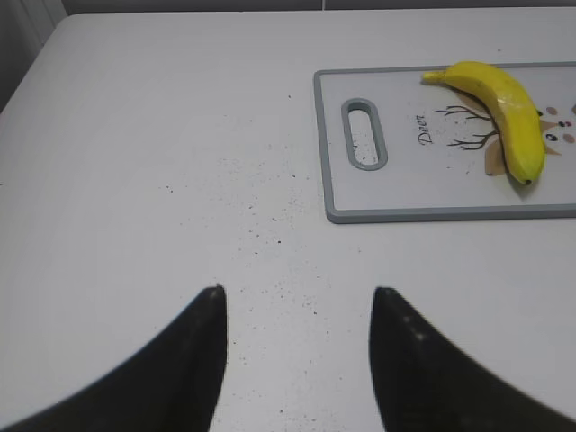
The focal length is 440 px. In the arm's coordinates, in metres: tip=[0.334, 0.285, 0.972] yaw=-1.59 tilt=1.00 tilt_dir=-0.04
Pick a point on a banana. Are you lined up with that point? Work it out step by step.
Banana: at (513, 110)
Where the gripper would land if it went straight down: below the image
Offset right in the image ≈ 0.221 m
Offset up in the image ≈ 0.291 m
Image right, in the arm's axes = (cos(yaw), sin(yaw)) = (cos(-1.59), sin(-1.59)) = (-0.019, -1.000)
Image up, in the arm's axes = (-sin(yaw), cos(yaw)) = (1.000, -0.019)
Move = offset right × image right + offset up × image up = 0.221 × (-0.019, -1.000) + 0.291 × (1.000, -0.019) = (0.287, -0.227) m
New position = tip + move = (0.334, 0.285) + (0.287, -0.227) = (0.621, 0.058) m
Distance to move = √(0.287² + (-0.227)²) = 0.366 m
Lined up (within 0.02 m)? 0.366 ≥ 0.02, so no
